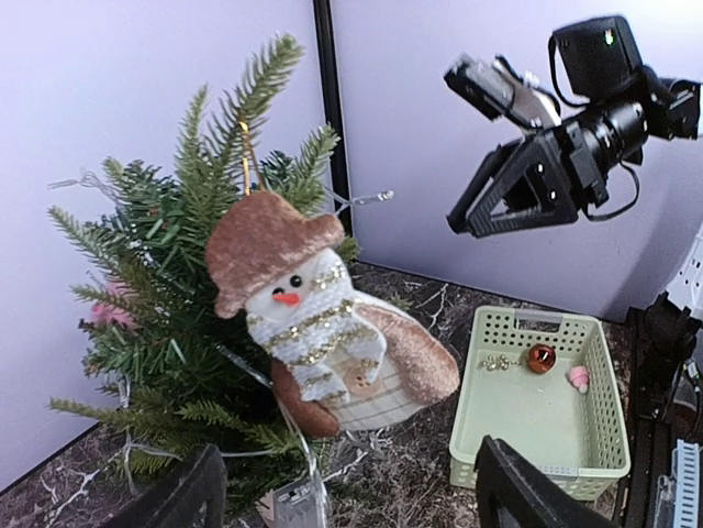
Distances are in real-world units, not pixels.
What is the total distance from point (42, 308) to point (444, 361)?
572 millimetres

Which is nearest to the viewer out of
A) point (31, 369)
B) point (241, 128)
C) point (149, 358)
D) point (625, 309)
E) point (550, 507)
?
point (550, 507)

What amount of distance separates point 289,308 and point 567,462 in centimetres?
45.5

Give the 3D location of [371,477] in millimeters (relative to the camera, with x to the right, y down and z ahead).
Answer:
(37, 262, 416)

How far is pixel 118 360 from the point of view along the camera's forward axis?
0.172 meters

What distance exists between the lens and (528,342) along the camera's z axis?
1.832 ft

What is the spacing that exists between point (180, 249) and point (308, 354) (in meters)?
0.085

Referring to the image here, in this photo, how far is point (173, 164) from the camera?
0.585 meters

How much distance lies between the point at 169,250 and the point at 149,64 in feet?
1.653

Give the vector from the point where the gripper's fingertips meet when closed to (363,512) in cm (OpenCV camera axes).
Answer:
(2.2, 23.2, 28.2)

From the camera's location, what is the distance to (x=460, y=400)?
1.349 ft

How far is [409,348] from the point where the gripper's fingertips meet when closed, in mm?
55

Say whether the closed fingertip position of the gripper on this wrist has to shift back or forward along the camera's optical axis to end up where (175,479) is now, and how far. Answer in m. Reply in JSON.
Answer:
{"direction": "back", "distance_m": 0.021}

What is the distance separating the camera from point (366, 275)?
0.873 meters

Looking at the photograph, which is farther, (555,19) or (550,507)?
(555,19)

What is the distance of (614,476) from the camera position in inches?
10.74

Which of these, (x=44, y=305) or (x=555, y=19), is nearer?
(x=44, y=305)

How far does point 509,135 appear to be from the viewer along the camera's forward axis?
662 mm

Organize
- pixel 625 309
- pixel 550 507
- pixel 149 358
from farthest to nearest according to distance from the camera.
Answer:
1. pixel 625 309
2. pixel 149 358
3. pixel 550 507

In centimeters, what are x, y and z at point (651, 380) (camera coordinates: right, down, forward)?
(48.9, 18.1, 43.6)

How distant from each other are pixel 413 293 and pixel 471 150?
32.5 centimetres

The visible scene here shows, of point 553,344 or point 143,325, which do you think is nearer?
point 143,325

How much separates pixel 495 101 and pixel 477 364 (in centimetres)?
43.6

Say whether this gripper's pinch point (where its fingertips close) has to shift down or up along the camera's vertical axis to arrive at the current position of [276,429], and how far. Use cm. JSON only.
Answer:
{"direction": "down", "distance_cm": 2.2}

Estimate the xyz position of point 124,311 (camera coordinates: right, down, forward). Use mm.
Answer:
(-125, 27, 192)

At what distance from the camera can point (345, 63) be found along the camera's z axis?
808 mm

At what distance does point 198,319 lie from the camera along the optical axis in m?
0.197
